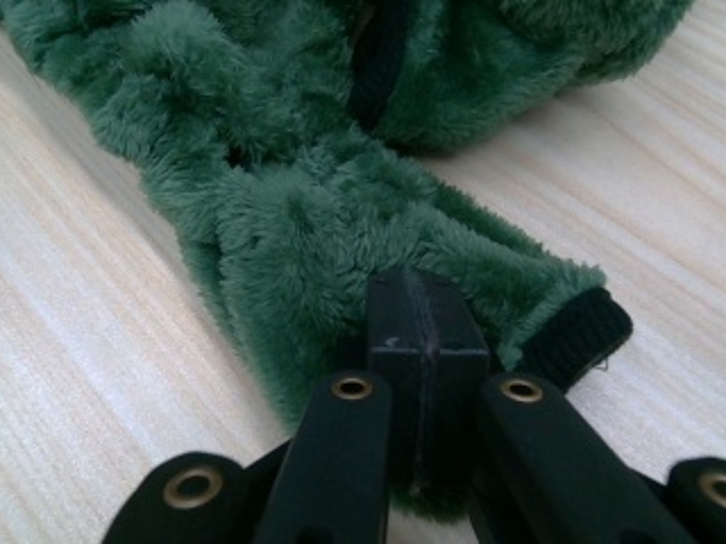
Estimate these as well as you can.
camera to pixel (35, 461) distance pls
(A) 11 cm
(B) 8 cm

A

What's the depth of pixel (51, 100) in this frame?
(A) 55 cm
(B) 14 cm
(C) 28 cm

B

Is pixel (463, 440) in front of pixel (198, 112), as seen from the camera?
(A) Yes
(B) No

A

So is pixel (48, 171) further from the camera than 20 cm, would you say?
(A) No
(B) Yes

A

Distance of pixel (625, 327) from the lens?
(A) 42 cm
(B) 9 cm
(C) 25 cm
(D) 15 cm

B

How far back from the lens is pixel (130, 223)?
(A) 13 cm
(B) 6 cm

A

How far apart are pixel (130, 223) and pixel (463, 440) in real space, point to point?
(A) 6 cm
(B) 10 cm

B

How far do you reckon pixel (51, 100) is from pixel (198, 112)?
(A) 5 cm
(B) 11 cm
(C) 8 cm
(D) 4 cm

C

